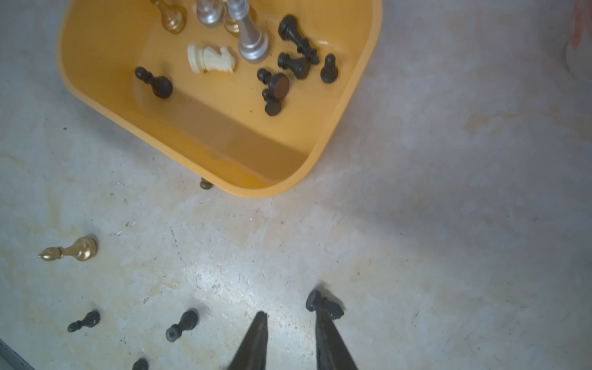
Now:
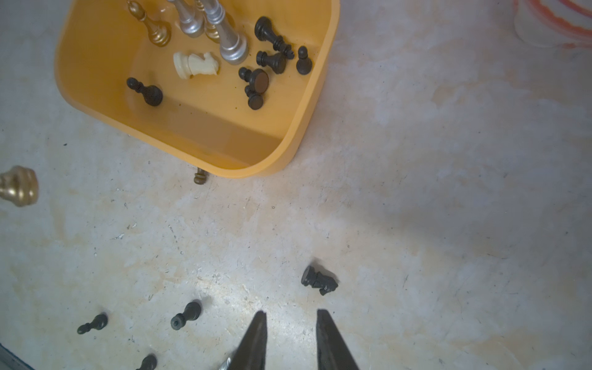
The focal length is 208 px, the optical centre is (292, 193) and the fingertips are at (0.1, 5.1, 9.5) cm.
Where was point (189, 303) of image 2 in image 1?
[185, 312]
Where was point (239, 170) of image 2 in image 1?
[253, 191]
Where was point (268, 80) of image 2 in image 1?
[289, 86]
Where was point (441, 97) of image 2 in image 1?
[475, 126]
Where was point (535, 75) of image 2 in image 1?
[581, 114]
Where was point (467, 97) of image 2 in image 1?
[504, 130]
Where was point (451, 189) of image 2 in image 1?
[474, 227]
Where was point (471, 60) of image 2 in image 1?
[512, 89]
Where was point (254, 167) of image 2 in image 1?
[270, 189]
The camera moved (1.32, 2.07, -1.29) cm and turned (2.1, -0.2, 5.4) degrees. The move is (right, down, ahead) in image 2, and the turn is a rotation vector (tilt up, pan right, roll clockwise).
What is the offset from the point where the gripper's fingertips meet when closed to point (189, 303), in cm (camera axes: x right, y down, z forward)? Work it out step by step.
In image 1: (185, 312)
Lens distortion: small
With the camera's turn undone = (185, 312) rotated by (-2.1, 0.2, -5.4) degrees = (196, 332)
Parallax in y = 332 - 303 = 29 px
Pixels from centre = 332 - 193 = 139 px
Depth = (focal length × move down - pixels from centre × move ahead) / parallax = (208 × 2.07 - 139 × (-1.29)) / 29 = (430.56 - (-179.31)) / 29 = 609.87 / 29 = 21.0 cm
Right of the camera ≈ -10.5 cm
Down from the camera ≈ 10.4 cm
From the fingertips = (right, down, depth) - fingertips = (-10.5, 10.4, 21.0) - (0.1, 5.1, 9.5) = (-10.6, 5.3, 11.5) cm
Between the fingers? no
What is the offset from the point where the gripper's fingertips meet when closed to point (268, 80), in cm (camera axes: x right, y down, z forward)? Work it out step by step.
In image 1: (289, 86)
Lens distortion: small, but non-square pixels can throw off triangulation
Estimated depth ≈ 20.9 cm
Right of the camera ≈ -2.4 cm
Down from the camera ≈ -10.6 cm
From the fingertips = (right, down, depth) - fingertips = (-2.4, -10.6, 20.9) - (0.1, 5.1, 9.5) = (-2.5, -15.7, 11.4) cm
Between the fingers? no
